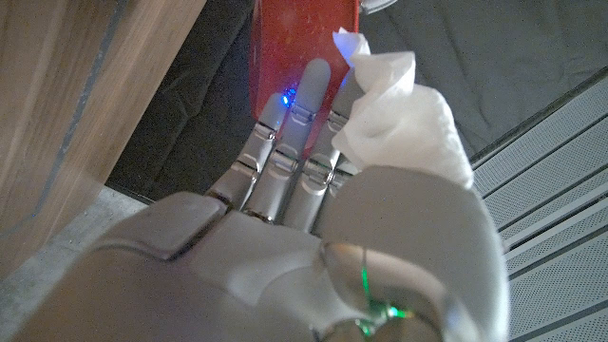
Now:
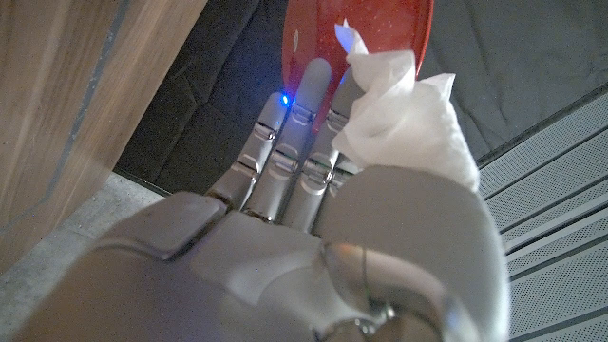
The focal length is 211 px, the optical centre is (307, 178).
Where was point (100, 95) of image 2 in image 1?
[91, 109]
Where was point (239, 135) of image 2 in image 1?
[231, 145]
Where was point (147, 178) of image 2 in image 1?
[140, 191]
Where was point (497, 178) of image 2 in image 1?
[489, 178]
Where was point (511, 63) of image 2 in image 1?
[487, 69]
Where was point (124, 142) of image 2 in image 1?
[117, 155]
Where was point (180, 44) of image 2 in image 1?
[171, 59]
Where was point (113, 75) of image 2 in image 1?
[104, 90]
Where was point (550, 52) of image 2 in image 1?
[522, 58]
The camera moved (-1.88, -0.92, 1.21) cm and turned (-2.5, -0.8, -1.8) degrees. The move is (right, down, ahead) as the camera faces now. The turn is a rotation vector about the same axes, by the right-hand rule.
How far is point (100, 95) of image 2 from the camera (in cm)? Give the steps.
Same point in image 1: (91, 109)
Lens distortion: small, but non-square pixels can throw off triangulation
Estimated depth: about 33.0 cm
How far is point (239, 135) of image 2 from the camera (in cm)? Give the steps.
Same point in image 1: (231, 145)
Lens distortion: small
With the camera's turn undone = (231, 145) rotated by (2.5, 0.8, 1.8) degrees = (235, 133)
Parallax in x = 235 - 239 = -4 px, too small to triangulate
Estimated depth: about 64.1 cm
